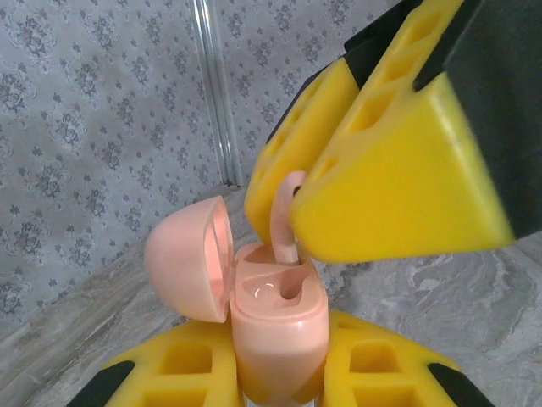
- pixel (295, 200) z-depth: 7 centimetres
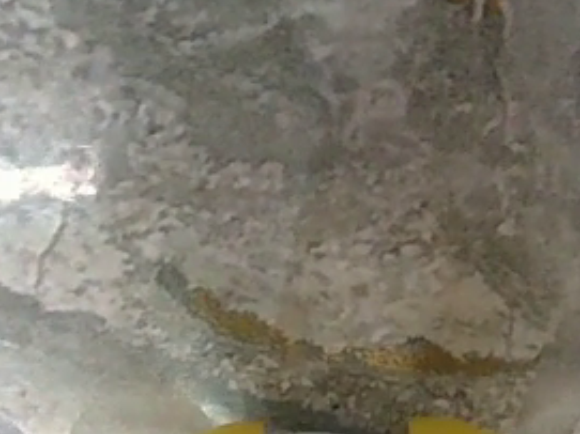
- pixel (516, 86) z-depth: 7 centimetres
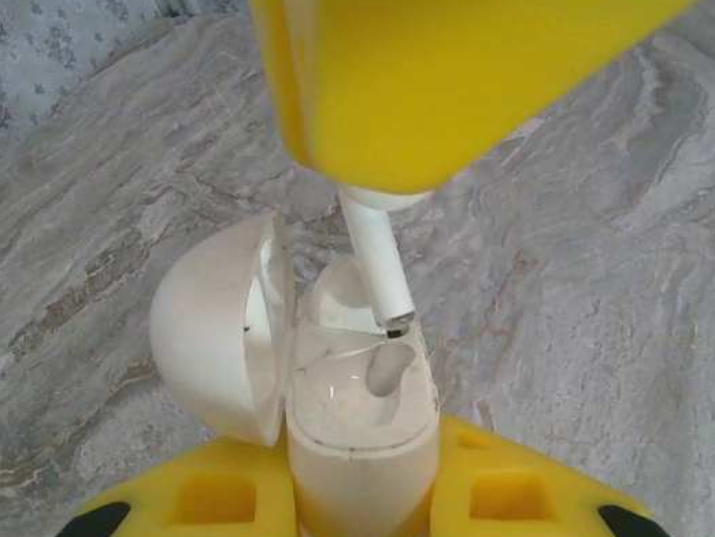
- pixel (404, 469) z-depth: 6 centimetres
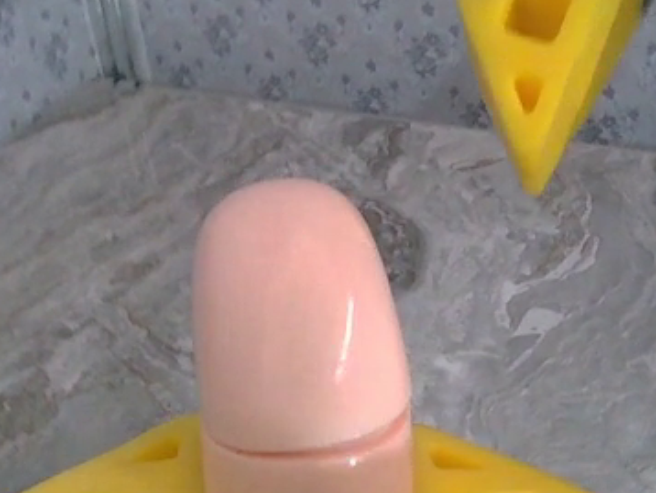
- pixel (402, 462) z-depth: 7 centimetres
